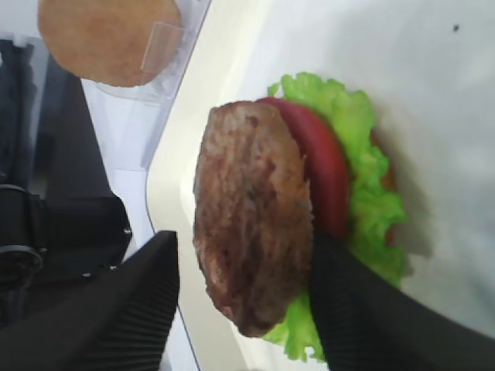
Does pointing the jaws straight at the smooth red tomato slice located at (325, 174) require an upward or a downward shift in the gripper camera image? Up.
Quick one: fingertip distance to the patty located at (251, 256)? 0.5 cm.
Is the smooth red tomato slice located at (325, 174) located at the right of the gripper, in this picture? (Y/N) Y.
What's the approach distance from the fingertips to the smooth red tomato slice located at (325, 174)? 1.7 cm.
